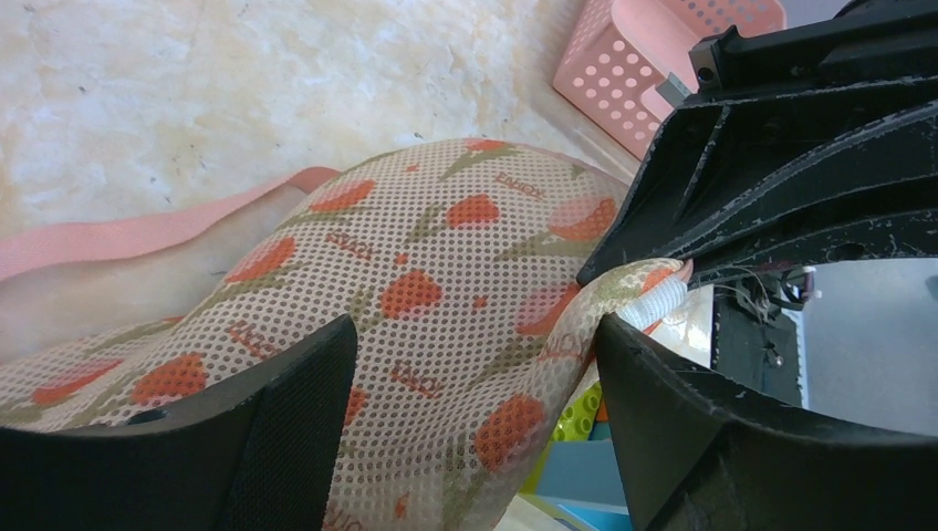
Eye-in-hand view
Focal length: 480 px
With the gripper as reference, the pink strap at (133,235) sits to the left.
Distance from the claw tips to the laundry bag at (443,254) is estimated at 44 millimetres.
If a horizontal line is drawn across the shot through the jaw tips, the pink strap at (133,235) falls above it.
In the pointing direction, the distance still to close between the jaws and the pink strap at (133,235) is 72 millimetres.
